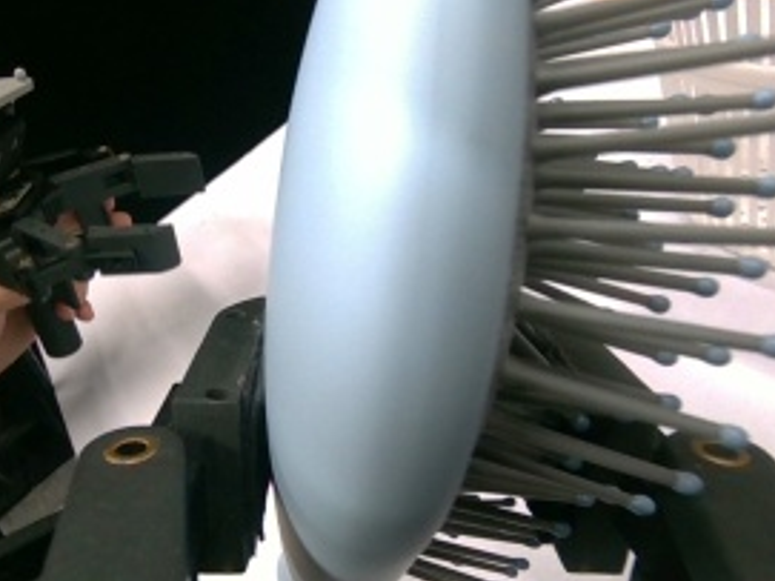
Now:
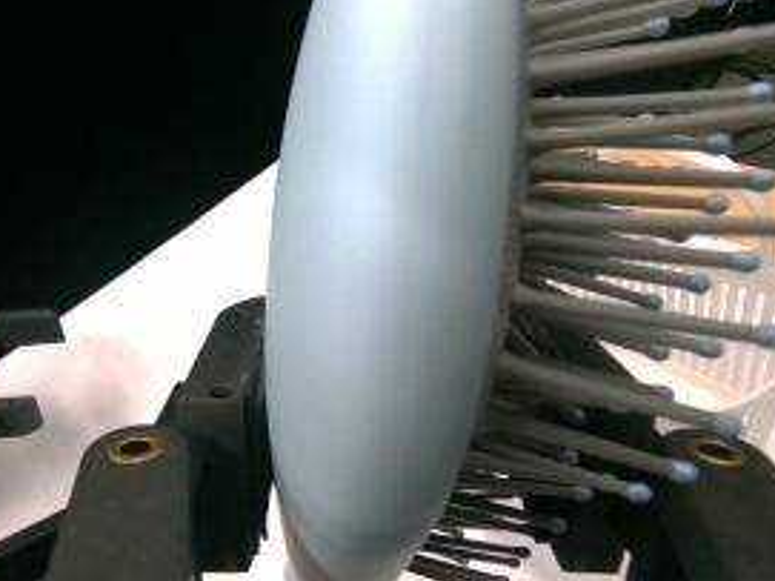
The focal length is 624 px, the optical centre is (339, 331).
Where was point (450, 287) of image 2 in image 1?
moved
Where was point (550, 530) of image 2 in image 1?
on the gripper
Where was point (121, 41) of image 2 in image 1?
out of view
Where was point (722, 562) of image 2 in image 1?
on the gripper
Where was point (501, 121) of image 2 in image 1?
moved
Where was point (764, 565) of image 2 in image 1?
on the gripper
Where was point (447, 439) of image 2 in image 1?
on the gripper
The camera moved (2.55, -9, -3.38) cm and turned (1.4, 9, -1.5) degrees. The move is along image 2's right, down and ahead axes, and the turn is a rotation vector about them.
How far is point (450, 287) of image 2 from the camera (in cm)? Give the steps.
In image 1: it moved, so can't triangulate
Depth ≈ 5.3 cm
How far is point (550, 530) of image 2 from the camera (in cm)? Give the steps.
In image 1: it moves with the camera, so can't triangulate
Depth ≈ 8.4 cm
